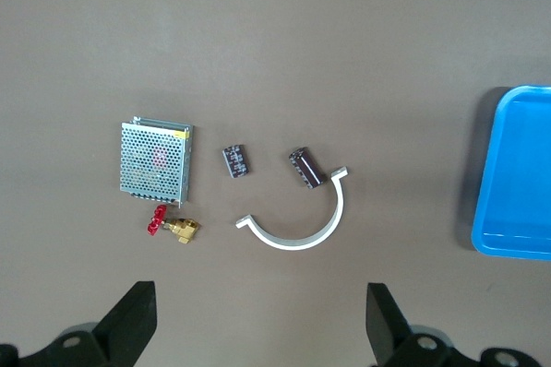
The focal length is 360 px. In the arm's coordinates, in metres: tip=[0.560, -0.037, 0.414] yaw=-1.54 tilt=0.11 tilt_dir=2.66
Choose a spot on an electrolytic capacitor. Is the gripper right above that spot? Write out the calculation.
Electrolytic capacitor: pixel (306, 168)
Spot straight below the gripper: (291, 159)
Error right in the image ≈ 0.024 m
Error up in the image ≈ -0.013 m
Image right, in the arm's axes = (cos(yaw), sin(yaw)) = (cos(-1.54), sin(-1.54)) = (0.031, -1.000)
Image up, in the arm's axes = (-sin(yaw), cos(yaw)) = (1.000, 0.031)
Move = error right × image right + error up × image up = 0.024 × (0.031, -1.000) + (-0.013) × (1.000, 0.031) = (-0.012, -0.024) m
Target = tip + move = (0.560, -0.037) + (-0.012, -0.024) = (0.548, -0.061) m
Distance to move = √((-0.012)² + (-0.024)²) = 0.027 m
Lined up (within 0.02 m)? 0.027 ≥ 0.02, so no
